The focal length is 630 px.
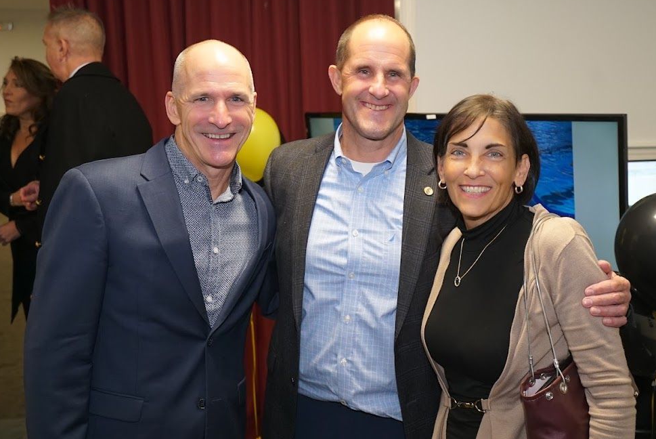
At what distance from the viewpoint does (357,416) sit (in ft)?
5.25

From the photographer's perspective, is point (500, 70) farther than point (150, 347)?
Yes

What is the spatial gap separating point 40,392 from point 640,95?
2.82 metres

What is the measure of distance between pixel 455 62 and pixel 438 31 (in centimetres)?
16

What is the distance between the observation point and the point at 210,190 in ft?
5.07

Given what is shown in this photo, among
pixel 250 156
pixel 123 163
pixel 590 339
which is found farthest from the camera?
pixel 250 156

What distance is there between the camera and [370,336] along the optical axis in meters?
1.58

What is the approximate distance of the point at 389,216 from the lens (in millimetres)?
1623

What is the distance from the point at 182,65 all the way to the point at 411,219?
26.4 inches

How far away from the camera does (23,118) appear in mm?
3212

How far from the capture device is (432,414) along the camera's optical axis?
1573mm

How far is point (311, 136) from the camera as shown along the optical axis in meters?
2.71

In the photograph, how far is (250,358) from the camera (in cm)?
320

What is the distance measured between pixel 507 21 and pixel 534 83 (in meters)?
0.31

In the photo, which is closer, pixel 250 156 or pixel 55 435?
pixel 55 435

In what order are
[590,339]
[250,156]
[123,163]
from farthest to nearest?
[250,156], [123,163], [590,339]

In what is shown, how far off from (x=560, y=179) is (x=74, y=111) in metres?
1.88

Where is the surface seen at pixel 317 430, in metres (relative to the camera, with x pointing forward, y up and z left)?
(1.64, -0.54, 0.03)

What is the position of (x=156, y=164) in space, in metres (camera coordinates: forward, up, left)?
(1.49, 0.13, 0.39)

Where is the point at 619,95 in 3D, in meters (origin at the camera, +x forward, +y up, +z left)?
(2.96, 0.60, -1.40)

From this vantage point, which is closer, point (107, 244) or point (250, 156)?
point (107, 244)

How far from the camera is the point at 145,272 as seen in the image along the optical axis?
141 cm

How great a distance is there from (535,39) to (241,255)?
2012mm
